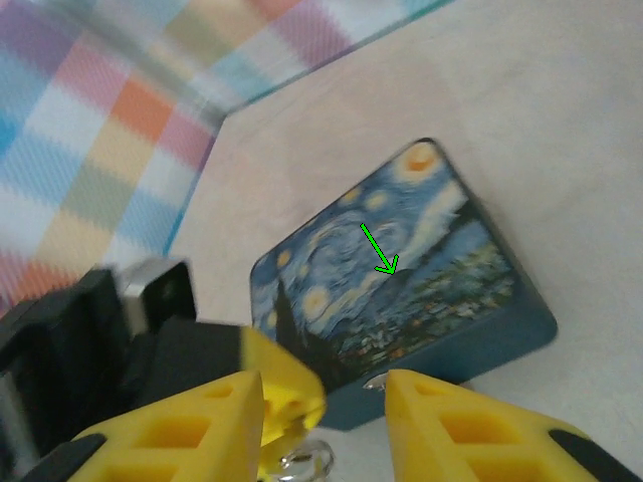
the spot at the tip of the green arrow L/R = right
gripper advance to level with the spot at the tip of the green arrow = 4.9 inches
